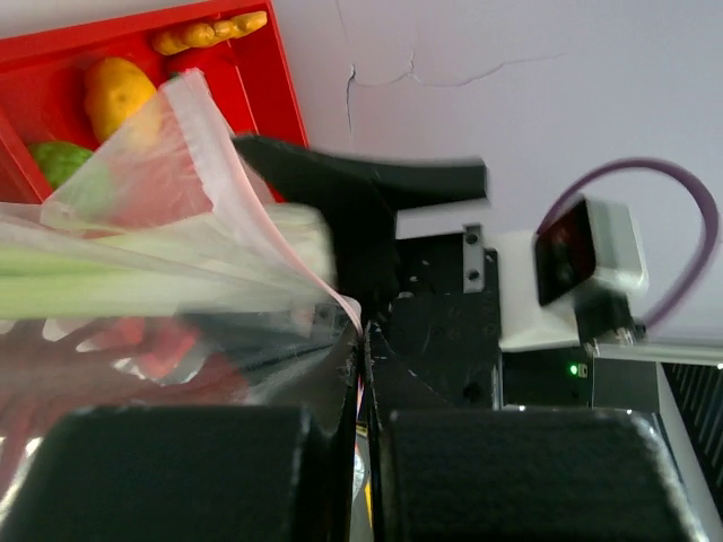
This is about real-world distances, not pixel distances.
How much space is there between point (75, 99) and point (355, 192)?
343mm

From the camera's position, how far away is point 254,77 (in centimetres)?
64.7

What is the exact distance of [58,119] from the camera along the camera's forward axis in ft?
1.282

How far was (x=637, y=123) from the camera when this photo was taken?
600 mm

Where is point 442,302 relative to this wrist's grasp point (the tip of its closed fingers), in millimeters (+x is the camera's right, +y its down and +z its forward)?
(39, -4, 64)

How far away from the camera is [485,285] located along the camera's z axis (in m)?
0.217

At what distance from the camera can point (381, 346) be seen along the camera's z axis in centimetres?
11.8

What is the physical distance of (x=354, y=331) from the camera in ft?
0.439

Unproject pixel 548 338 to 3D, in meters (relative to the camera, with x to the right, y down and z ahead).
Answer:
(0.086, 0.030, 0.206)

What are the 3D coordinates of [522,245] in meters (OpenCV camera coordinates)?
(0.080, -0.015, 0.225)

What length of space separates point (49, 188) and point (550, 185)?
2.091 feet

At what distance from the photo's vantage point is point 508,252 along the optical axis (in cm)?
22.5

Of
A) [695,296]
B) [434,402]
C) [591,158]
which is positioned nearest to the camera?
[434,402]

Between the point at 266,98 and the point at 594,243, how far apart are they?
23.35 inches

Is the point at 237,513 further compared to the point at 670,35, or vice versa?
the point at 670,35

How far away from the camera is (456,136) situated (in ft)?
2.227

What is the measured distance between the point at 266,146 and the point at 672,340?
897mm

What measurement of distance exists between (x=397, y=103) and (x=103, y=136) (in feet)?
1.374

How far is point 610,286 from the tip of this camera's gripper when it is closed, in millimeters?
108

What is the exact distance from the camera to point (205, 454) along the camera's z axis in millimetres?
33

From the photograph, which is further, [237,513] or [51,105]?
[51,105]

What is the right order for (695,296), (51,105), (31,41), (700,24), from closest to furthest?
(31,41), (51,105), (700,24), (695,296)

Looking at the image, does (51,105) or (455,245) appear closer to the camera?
(455,245)

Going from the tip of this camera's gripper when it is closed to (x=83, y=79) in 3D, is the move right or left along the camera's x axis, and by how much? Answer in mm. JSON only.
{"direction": "left", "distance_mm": 266}

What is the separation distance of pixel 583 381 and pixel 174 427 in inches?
10.01

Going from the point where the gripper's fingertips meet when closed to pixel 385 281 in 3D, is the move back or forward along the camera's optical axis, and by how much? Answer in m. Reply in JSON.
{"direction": "forward", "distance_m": 0.082}

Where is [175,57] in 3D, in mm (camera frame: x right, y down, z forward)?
(-222, -254, 510)
